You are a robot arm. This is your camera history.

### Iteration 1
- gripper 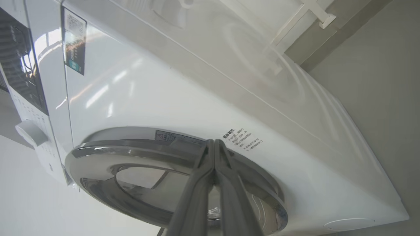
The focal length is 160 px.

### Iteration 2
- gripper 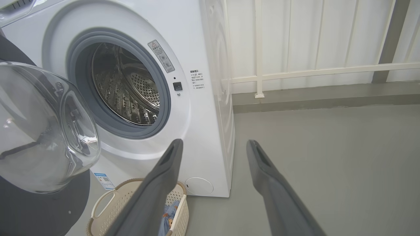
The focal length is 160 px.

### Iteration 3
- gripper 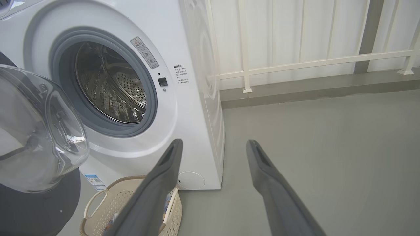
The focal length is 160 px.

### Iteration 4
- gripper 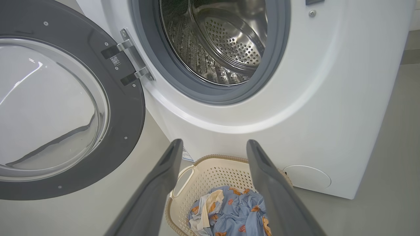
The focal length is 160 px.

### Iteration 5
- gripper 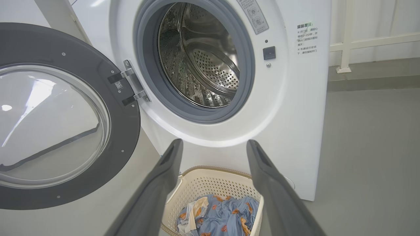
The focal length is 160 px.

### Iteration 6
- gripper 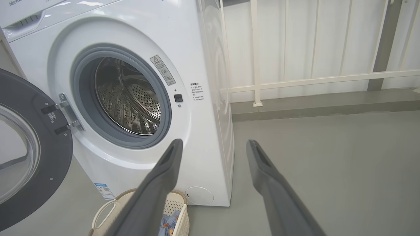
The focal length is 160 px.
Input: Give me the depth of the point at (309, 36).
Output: 1003 mm
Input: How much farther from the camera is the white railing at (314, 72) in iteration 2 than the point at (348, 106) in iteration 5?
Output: 291 mm
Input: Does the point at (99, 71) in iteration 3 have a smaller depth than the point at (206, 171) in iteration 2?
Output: nope
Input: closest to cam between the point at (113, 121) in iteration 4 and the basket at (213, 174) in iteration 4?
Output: the point at (113, 121) in iteration 4
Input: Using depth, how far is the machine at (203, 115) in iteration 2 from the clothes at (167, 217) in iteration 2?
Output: 343 mm
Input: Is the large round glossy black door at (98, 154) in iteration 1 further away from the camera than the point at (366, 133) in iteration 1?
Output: nope
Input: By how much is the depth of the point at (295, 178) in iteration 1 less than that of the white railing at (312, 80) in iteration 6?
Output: 851 mm
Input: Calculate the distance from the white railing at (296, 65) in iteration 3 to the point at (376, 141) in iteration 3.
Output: 657 mm
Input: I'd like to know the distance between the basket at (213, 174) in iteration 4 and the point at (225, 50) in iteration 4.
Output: 438 mm
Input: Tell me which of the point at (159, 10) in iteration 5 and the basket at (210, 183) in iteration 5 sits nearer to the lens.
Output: the point at (159, 10) in iteration 5
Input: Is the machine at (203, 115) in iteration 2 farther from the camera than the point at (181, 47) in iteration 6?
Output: yep
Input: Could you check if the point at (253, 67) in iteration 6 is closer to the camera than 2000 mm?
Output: yep
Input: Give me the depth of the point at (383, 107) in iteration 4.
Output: 216 mm
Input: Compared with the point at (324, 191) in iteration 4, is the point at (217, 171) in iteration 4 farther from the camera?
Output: yep
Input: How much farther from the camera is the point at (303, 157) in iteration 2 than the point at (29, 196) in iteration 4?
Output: 352 mm
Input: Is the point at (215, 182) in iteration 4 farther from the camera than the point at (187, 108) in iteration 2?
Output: yep
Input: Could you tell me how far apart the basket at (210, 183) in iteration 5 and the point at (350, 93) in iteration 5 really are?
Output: 878 mm
